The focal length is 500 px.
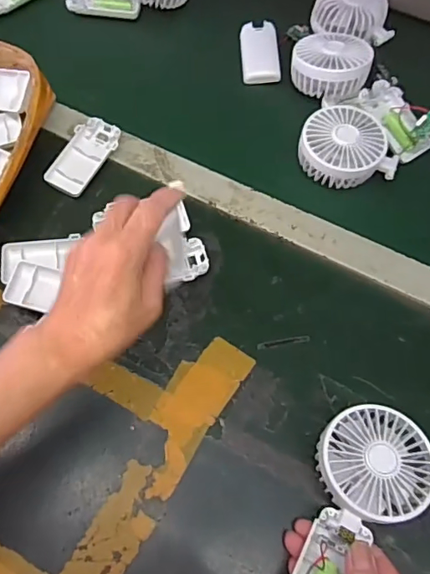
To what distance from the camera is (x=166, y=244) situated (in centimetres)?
37.5

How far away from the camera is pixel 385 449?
40.3 cm

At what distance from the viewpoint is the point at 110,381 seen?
0.45 meters

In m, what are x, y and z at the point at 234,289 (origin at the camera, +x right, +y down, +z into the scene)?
(0.018, 0.003, 0.505)

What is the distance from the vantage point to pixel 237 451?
0.44 m

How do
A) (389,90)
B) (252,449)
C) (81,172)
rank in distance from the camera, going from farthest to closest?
(389,90) → (81,172) → (252,449)

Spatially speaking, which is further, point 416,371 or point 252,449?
point 416,371

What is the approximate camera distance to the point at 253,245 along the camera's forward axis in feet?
1.72

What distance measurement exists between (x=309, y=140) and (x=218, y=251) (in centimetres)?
15.3

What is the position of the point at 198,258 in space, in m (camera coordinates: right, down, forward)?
(-0.018, -0.028, 0.505)

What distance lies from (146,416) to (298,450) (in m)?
0.13

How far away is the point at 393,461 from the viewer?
15.77 inches

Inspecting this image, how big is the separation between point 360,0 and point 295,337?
429mm

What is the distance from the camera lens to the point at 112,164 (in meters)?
0.55

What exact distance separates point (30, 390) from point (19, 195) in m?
0.28

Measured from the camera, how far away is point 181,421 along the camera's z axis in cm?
44.1

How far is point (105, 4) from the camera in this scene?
652mm

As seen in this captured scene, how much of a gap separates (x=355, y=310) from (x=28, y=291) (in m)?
0.31

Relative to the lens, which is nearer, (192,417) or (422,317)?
(192,417)

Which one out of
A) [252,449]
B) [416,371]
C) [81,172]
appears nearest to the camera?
[252,449]

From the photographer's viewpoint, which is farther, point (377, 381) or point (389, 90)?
point (389, 90)

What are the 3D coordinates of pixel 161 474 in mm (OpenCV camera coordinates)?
(-47, 159, 419)

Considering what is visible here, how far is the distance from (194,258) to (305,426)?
19.0 centimetres
